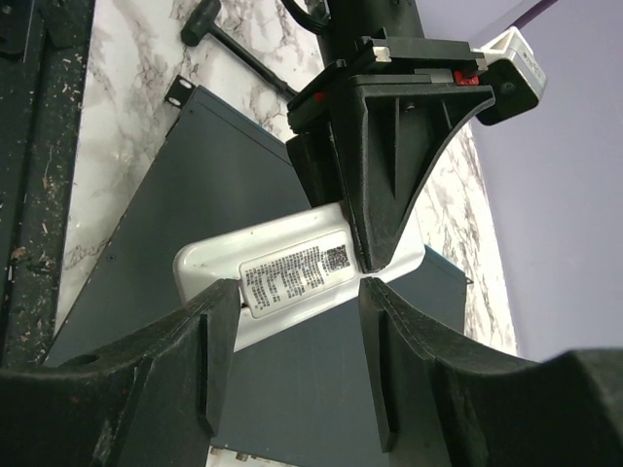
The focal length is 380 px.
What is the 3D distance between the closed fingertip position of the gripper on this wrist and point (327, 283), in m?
0.026

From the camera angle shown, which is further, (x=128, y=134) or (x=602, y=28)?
(x=602, y=28)

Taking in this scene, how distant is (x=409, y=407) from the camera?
74mm

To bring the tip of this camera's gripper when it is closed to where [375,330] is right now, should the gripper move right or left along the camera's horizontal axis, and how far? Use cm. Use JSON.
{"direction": "right", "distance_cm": 2.4}

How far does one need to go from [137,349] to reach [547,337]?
753mm

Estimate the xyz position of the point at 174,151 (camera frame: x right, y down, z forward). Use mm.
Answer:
(-121, -73, 331)

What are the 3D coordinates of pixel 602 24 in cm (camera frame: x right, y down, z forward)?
(49.2, -36.0, 64.7)

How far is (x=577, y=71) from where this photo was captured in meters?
0.669

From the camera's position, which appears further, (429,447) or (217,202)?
(217,202)

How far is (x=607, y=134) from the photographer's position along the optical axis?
2.040 ft

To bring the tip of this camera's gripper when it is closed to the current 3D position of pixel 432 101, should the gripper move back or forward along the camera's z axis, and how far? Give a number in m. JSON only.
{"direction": "forward", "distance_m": 0.043}

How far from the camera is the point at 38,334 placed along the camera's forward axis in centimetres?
28.8

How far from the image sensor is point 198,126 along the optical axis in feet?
1.151

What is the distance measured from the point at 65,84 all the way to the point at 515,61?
0.371 meters

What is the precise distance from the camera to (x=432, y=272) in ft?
1.680

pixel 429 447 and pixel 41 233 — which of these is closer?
pixel 429 447

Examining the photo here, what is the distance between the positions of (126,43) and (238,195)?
0.634ft

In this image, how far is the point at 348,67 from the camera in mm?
171

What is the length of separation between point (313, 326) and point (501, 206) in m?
0.558

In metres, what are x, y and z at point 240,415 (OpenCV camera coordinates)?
(-0.059, 0.145, 0.304)

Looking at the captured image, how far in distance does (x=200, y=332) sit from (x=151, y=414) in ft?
0.098

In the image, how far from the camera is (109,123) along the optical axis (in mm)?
346

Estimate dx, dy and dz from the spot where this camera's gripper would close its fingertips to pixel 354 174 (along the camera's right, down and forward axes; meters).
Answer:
(0.024, -0.047, 0.023)

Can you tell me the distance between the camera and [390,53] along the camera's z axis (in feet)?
0.546

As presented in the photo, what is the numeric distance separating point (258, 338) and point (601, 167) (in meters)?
0.698

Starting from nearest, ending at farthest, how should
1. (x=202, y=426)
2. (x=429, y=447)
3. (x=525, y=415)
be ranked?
(x=525, y=415) → (x=429, y=447) → (x=202, y=426)

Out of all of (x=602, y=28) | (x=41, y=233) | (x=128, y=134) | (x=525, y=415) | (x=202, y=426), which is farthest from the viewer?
(x=602, y=28)
